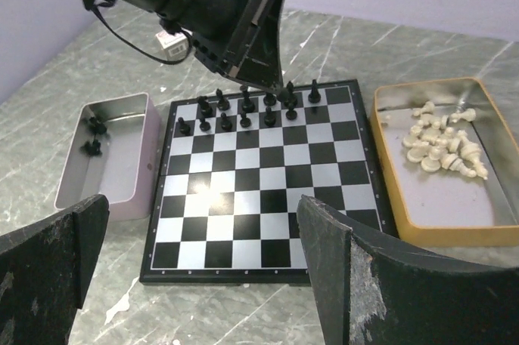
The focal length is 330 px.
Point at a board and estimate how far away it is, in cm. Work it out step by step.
Location: (238, 174)
Endpoints: (154, 201), (380, 176)
Size in pixels = sqrt((380 - 154)^2 + (201 - 176)^2) = 227 px
Real size ≈ 27.8 cm
Depth = focal length * real size / size in pixels = 330 * 27.8 / 227 = 40.4 cm
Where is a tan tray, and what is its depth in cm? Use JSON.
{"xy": [455, 210], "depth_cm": 35.1}
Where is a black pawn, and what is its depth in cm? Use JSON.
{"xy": [314, 96], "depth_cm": 45.6}
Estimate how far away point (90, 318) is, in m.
0.380
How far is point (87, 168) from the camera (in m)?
0.510
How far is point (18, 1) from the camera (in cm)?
65.1
